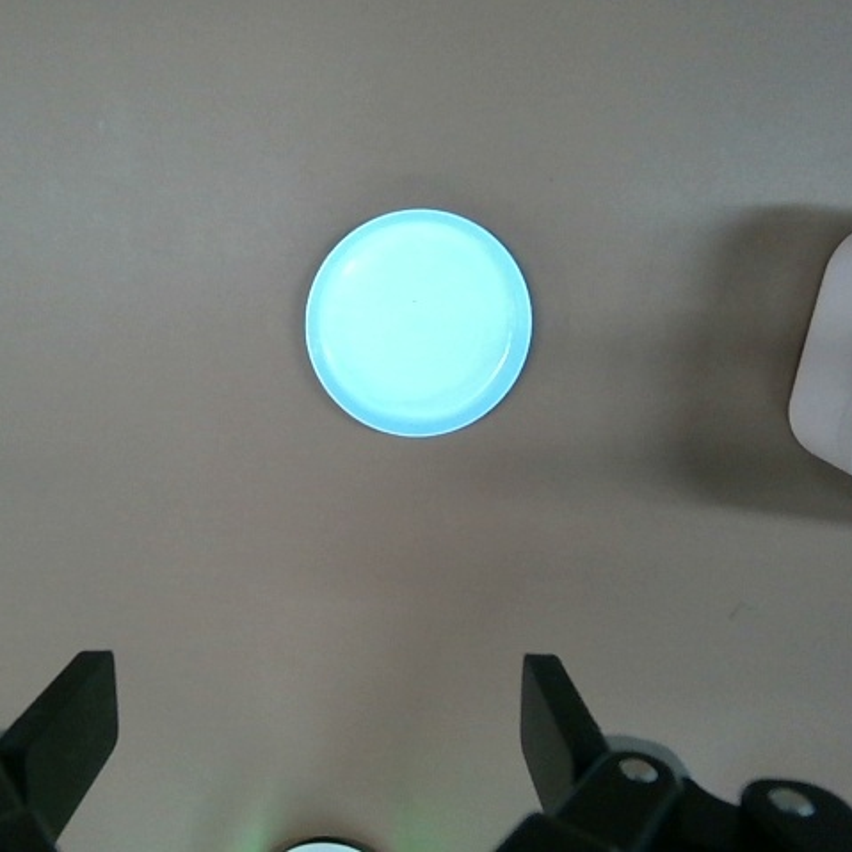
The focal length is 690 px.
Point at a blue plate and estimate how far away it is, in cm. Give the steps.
Pixel: (417, 317)
Edges: (418, 210), (418, 436)
Size in pixels = 436 - 210 = 226 px
Actual size ≈ 18.5 cm
Depth = focal length · actual size / size in pixels = 690 · 18.5 / 226 = 56.5 cm
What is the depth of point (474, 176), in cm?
55.5
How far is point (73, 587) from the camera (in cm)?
65.3
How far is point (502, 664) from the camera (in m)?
0.649
